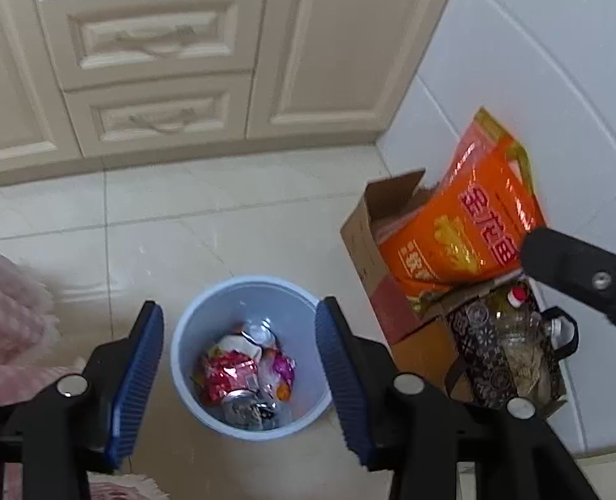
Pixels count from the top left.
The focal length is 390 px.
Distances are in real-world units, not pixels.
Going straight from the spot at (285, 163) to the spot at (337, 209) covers 18.9 cm.
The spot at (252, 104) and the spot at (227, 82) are 9.9 cm apart.
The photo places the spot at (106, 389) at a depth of 7.6 cm.
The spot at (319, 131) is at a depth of 101.3 cm.
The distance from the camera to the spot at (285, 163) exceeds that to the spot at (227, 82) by 28.9 cm.
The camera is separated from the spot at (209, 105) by 81.1 cm.
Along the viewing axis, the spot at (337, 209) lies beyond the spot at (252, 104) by 17.6 cm.
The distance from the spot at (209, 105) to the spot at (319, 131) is 31.9 cm.
